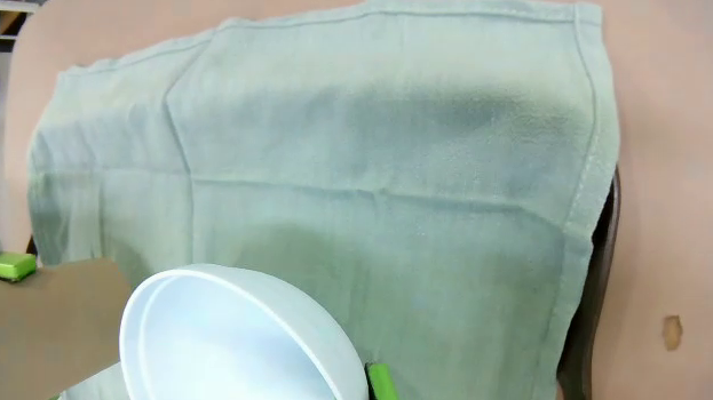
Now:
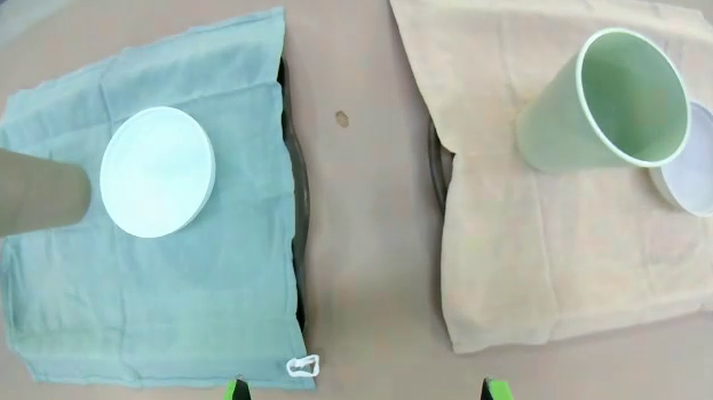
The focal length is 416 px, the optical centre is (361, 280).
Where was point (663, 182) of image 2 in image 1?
out of view
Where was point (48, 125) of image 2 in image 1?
[95, 147]
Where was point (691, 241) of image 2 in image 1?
out of view
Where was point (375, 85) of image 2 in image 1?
out of view
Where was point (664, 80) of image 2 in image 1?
out of view
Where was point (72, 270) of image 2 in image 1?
hidden
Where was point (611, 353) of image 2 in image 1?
out of view
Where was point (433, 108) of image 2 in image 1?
out of view
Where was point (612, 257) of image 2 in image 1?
out of view
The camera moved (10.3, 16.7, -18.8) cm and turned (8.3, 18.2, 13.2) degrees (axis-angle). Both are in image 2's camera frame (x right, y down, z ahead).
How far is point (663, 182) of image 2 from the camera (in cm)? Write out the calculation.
In image 1: out of view, so can't triangulate
Depth by eye ≈ 30.9 cm
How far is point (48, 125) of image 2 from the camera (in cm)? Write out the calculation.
In image 1: (95, 147)
Lens distortion: too large to triangulate
Depth by eye ≈ 35.4 cm
